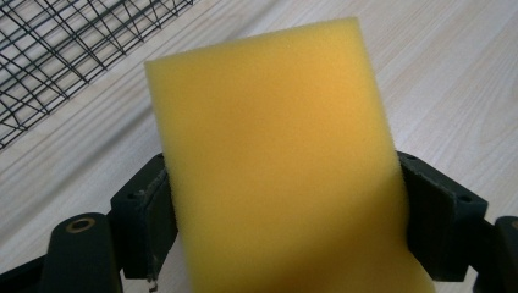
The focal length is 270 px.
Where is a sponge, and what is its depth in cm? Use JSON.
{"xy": [277, 165], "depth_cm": 7.5}
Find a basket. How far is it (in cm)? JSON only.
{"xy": [67, 54], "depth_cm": 15.4}
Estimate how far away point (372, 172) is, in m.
0.08
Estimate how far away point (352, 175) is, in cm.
7.6
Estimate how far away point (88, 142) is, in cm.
14.6
